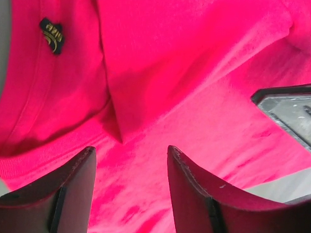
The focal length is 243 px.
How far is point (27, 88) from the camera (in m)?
0.138
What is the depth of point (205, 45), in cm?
17.2
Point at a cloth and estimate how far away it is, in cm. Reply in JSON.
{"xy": [187, 45], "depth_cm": 16.9}
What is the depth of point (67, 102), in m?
0.155
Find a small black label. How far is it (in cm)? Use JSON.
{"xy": [51, 34], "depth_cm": 12.1}
